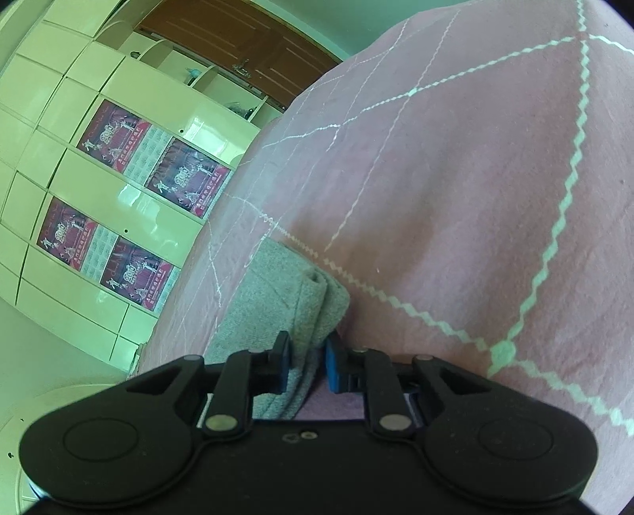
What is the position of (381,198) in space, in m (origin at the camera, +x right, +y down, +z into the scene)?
(0.049, -0.051, 0.197)

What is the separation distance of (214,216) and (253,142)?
405mm

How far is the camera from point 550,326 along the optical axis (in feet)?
0.243

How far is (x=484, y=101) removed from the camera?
0.466 feet

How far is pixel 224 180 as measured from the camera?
189.2 cm

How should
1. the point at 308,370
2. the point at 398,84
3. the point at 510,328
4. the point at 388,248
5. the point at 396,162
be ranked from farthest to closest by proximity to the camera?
the point at 398,84 > the point at 396,162 > the point at 388,248 > the point at 308,370 > the point at 510,328

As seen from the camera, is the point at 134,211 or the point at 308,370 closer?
the point at 308,370

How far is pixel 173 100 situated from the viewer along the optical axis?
1603 millimetres

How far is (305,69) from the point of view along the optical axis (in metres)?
2.238

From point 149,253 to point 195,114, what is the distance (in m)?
0.997

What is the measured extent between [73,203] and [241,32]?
6.505ft

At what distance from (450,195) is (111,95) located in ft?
7.377

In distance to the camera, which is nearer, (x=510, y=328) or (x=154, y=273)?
(x=510, y=328)

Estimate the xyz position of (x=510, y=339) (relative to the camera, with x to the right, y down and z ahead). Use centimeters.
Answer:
(7.1, 2.4, 8.6)

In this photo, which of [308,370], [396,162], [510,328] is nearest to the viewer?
[510,328]

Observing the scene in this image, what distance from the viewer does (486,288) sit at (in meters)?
0.104

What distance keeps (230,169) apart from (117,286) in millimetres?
1151

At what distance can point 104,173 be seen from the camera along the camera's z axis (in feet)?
5.116

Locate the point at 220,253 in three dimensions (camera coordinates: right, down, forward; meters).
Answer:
(-0.187, -0.038, 0.594)

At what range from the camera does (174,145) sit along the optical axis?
1.702 meters

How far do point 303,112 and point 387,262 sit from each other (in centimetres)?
54.3

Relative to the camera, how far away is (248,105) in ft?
6.966

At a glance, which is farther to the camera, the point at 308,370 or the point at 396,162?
the point at 396,162
